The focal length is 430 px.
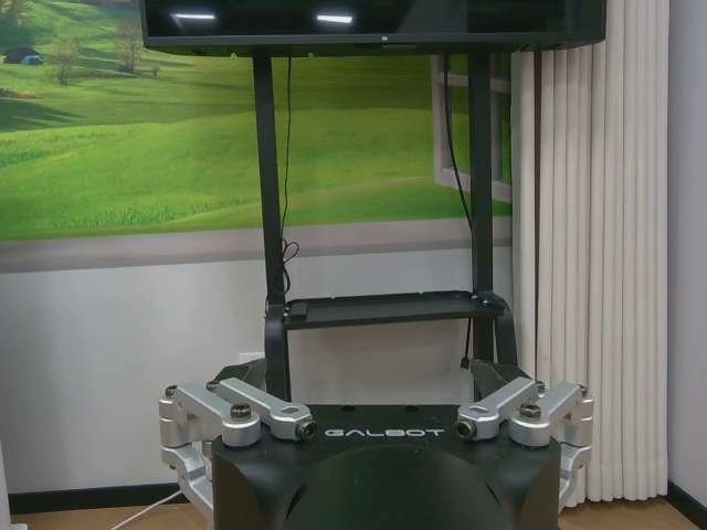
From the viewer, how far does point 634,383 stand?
108.1 centimetres

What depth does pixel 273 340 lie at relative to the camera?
0.929 m

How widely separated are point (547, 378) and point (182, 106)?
1131mm

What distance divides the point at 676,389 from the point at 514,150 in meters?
0.732

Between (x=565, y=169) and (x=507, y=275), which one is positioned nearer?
(x=565, y=169)

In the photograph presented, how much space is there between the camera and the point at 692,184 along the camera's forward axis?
3.269 ft

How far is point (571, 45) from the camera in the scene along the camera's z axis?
3.044 ft

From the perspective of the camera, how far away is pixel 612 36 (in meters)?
0.980

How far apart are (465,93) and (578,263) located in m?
0.519

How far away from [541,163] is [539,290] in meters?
0.305

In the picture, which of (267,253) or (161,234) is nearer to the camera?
(267,253)

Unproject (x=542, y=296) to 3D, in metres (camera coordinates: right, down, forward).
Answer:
(0.477, 0.069, 1.052)

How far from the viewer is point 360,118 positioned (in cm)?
112.1

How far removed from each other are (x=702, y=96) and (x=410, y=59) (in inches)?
26.25

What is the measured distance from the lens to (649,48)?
0.982 m

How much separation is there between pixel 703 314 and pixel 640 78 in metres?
0.568

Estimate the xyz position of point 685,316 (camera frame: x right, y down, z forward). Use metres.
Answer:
(0.823, 0.117, 1.042)

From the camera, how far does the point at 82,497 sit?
47.10 inches

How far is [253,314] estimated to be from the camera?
1175 mm

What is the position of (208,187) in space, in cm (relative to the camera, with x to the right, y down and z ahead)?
(-36.5, -21.2, 112.7)

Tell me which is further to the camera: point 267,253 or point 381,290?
point 381,290
